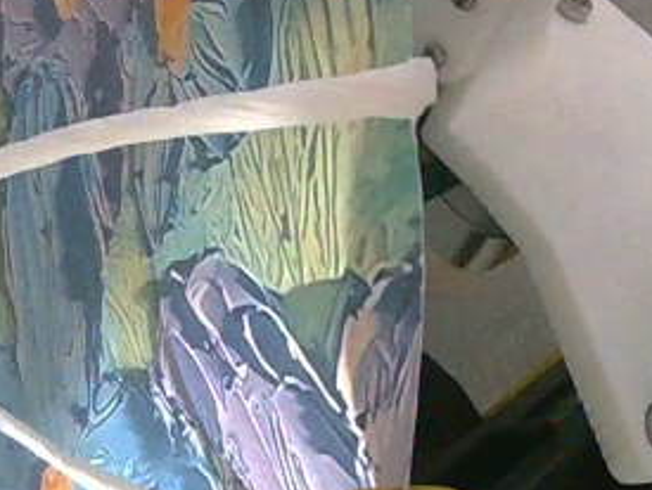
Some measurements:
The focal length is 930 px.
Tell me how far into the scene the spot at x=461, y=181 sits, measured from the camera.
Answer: 124 mm
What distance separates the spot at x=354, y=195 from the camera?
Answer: 100 mm
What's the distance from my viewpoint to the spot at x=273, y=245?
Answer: 114 mm
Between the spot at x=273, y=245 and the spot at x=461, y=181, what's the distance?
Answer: 28 mm
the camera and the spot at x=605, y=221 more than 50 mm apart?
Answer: Yes
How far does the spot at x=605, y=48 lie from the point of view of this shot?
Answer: 134 mm
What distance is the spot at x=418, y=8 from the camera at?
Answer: 121 mm
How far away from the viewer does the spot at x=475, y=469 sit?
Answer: 126 mm
